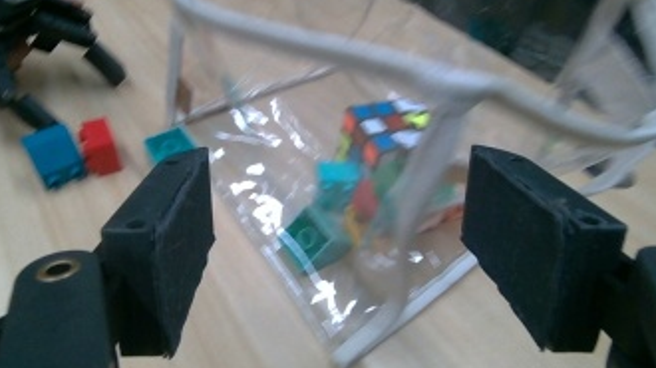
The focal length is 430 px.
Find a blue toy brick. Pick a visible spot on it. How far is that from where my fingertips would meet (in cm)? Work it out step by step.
Where the fingertips would meet: pixel (335, 170), depth ≈ 11.2 cm
Blue toy brick: pixel (48, 144), depth ≈ 31.2 cm
Forward = object depth - fingertip depth = 31.2 - 11.2 = 20.0 cm
Right of the fingertips ≈ -19.2 cm
Down from the fingertips ≈ -0.7 cm
Total distance = sqrt(forward^2 + right^2 + down^2) = sqrt(20.0^2 + (-19.2)^2 + (-0.7)^2) = 27.7 cm
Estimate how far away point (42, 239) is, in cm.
28.9
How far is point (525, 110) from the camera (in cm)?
12.5
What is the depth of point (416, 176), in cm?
14.1
